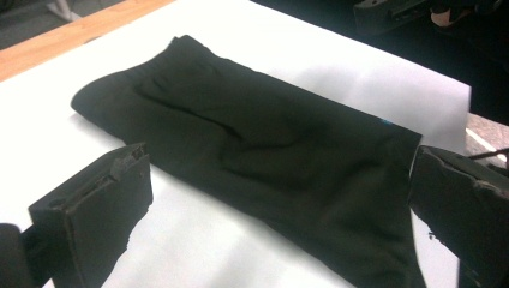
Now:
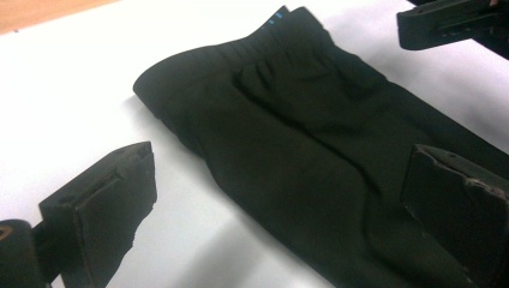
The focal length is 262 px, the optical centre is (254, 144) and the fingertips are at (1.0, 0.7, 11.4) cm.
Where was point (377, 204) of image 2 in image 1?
[237, 145]
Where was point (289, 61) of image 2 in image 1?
[179, 71]
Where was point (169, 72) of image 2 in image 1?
[91, 91]
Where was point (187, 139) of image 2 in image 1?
[109, 129]
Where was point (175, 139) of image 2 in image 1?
[103, 132]
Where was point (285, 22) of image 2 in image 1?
[173, 47]
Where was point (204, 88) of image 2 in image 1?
[114, 97]
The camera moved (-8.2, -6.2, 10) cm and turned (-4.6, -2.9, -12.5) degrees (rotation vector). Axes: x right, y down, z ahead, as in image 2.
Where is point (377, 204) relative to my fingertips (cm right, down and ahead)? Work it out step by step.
In image 1: (237, 145)
Lens distortion: small
Without the rotation = (237, 145) rotated by (4.6, 2.9, 12.5) degrees = (253, 122)
Disparity in x = 253 - 377 = -124 px
Pixels from centre = 253 - 254 = -1 px
Depth = (focal length × move right - pixels from centre × move ahead) / disparity = (262 × (-8.2) - (-1) × 10) / (-124) = (-2148.4 - (-10)) / (-124) = -2138.4 / (-124) = 17.2 cm
Right of the camera = (x - centre x) × depth / focal length = (377 - 254) × 17.2 / 262 = 8.1 cm
Down from the camera = (y - centre y) × depth / focal length = (204 - 144) × 17.2 / 262 = 3.9 cm
Offset = (right, down, depth) - fingertips = (8.1, 3.9, 17.2) - (1.0, 0.7, 11.4) = (7.1, 3.2, 5.8) cm
Between the fingers? no
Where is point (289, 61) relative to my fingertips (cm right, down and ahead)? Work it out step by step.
In image 1: (179, 71)
Lens distortion: small
Without the rotation = (179, 71) rotated by (4.6, 2.9, 12.5) degrees = (211, 35)
Disparity in x = 211 - 289 = -78 px
Pixels from centre = 211 - 254 = -43 px
Depth = (focal length × move right - pixels from centre × move ahead) / disparity = (262 × (-8.2) - (-43) × 10) / (-78) = (-2148.4 - (-430)) / (-78) = -1718.4 / (-78) = 22.0 cm
Right of the camera = (x - centre x) × depth / focal length = (289 - 254) × 22.0 / 262 = 2.9 cm
Down from the camera = (y - centre y) × depth / focal length = (61 - 144) × 22.0 / 262 = -7.0 cm
Offset = (right, down, depth) - fingertips = (2.9, -7.0, 22.0) - (1.0, 0.7, 11.4) = (1.9, -7.7, 10.6) cm
Between the fingers? no
